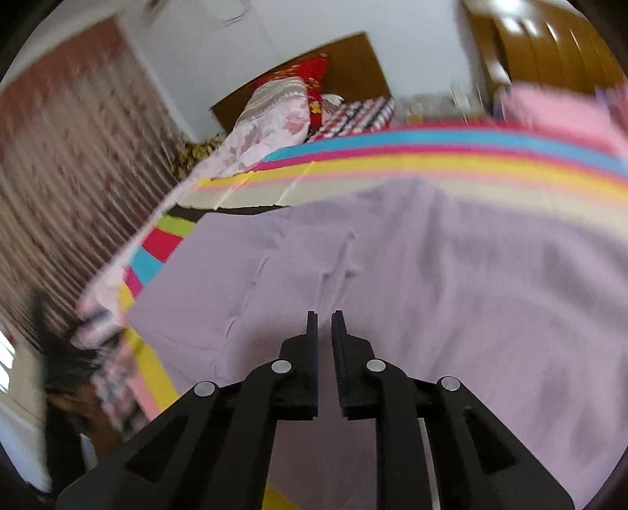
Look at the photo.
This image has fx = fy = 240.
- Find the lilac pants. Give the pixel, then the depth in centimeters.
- (412, 275), 17.8 centimeters
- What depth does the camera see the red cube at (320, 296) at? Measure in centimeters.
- red cube not visible
